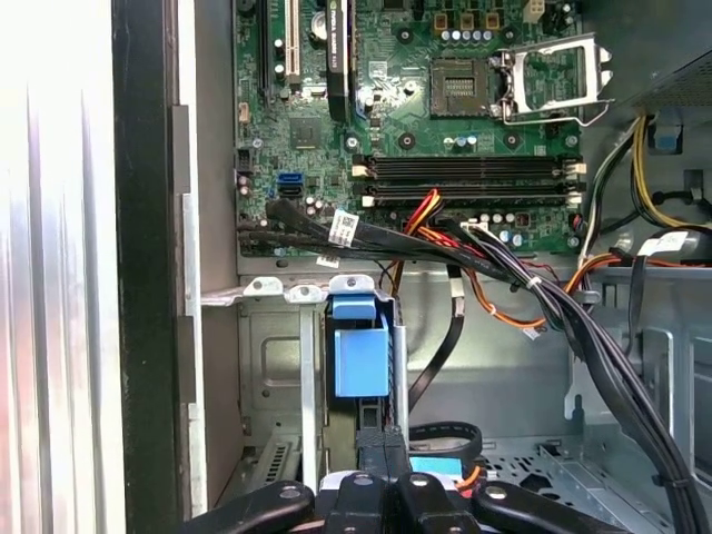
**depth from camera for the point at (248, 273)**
About 12.5 inches from the camera.

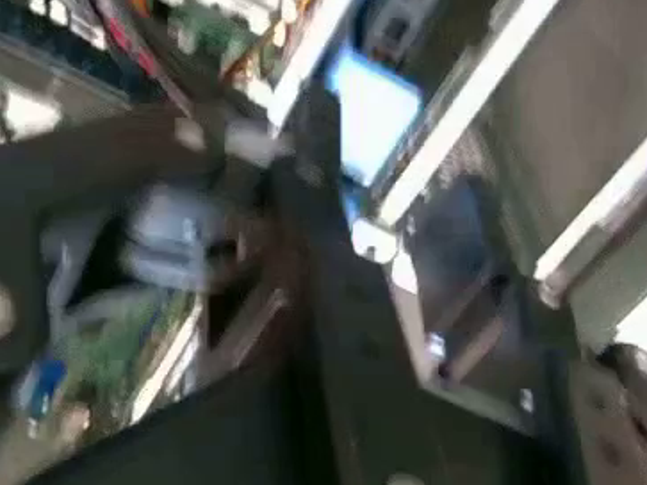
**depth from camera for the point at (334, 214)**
About 4.1 inches from the camera.

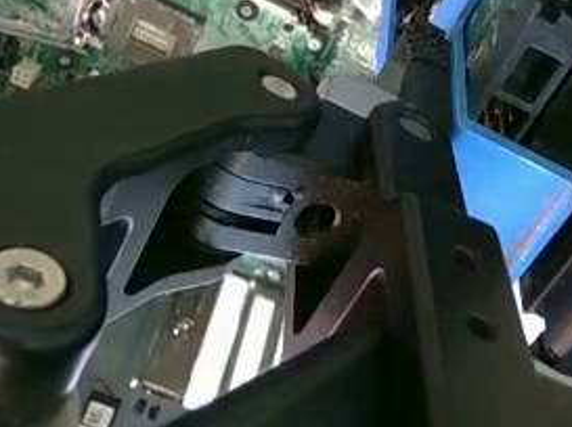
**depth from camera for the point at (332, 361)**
About 3.1 inches from the camera.

